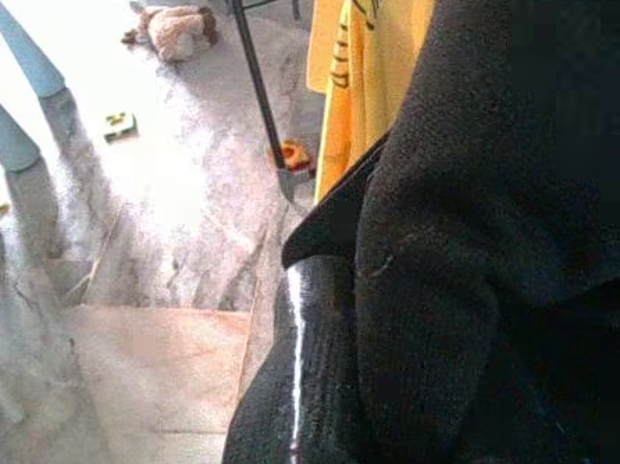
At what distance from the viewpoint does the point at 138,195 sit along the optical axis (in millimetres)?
1026

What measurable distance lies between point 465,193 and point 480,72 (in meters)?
0.01

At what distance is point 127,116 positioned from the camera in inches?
45.34

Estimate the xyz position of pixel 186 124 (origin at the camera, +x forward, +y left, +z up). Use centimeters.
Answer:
(112.2, 24.2, 21.2)

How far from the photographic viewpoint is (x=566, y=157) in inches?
2.39

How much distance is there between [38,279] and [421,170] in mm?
1000

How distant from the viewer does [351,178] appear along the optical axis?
72 millimetres

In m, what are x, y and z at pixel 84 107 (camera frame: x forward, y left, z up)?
(1.185, 0.467, 0.257)

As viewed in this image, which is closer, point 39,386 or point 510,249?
point 510,249

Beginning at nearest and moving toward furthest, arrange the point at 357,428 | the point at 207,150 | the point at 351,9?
the point at 357,428 < the point at 351,9 < the point at 207,150

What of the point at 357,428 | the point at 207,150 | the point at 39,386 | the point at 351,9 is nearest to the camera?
the point at 357,428

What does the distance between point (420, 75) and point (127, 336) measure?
87.1 centimetres

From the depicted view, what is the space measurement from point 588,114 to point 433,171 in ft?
0.06

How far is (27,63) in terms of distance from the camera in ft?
3.75

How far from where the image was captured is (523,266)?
0.06 m

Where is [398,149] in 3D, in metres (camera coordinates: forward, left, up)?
(0.063, -0.010, 0.009)

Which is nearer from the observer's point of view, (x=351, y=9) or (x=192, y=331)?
(x=351, y=9)

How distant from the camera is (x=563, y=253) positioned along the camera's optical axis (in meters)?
0.06

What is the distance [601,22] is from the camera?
60mm

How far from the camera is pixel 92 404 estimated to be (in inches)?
32.15

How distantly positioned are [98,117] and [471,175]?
121.2cm

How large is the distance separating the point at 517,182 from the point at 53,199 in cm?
109.7
